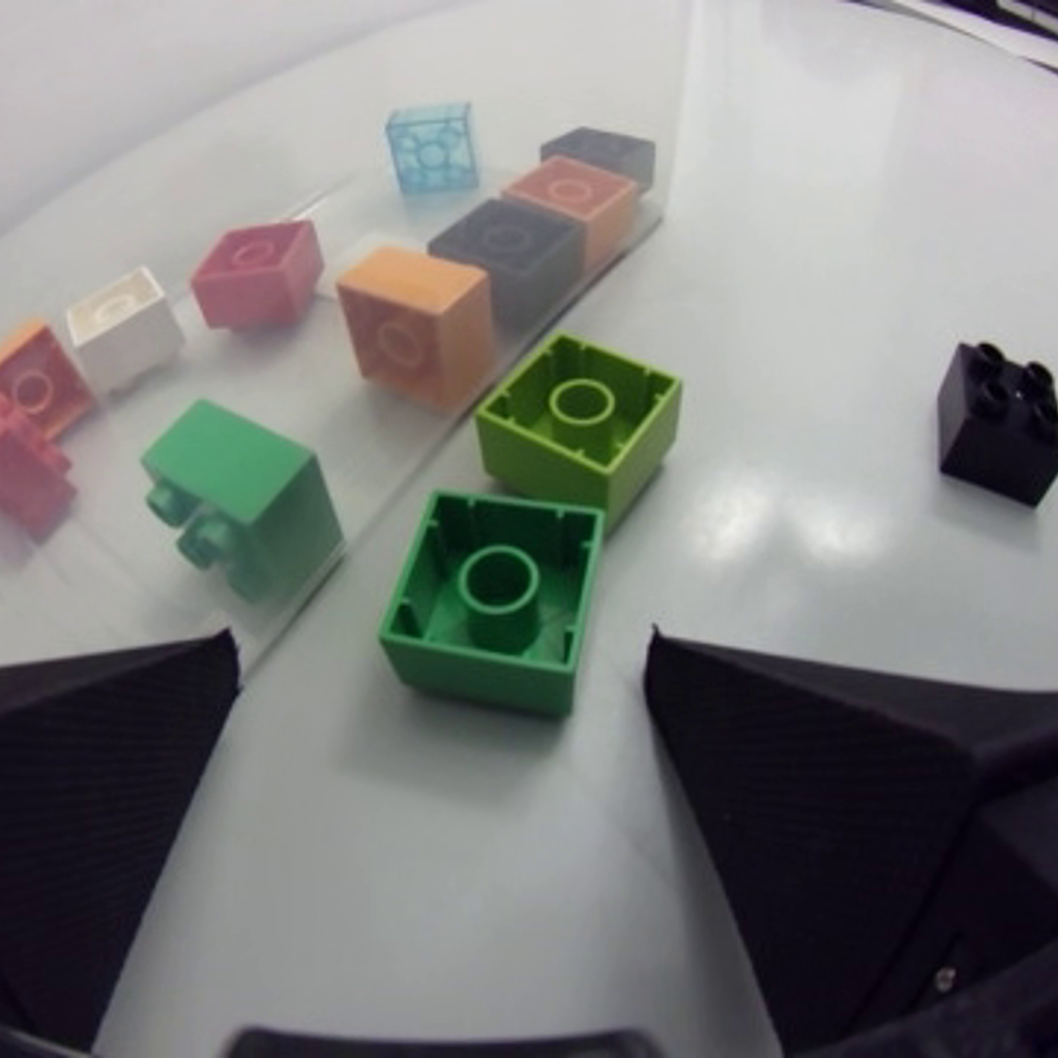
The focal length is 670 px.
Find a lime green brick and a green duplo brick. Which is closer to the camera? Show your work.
Lime green brick: at (574, 424), depth ≈ 12.9 cm
Green duplo brick: at (483, 621), depth ≈ 10.5 cm
Compare the depths: 10.5 < 12.9
Closer: green duplo brick
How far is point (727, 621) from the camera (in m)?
0.118
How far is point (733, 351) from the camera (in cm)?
16.7
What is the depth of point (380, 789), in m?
0.108
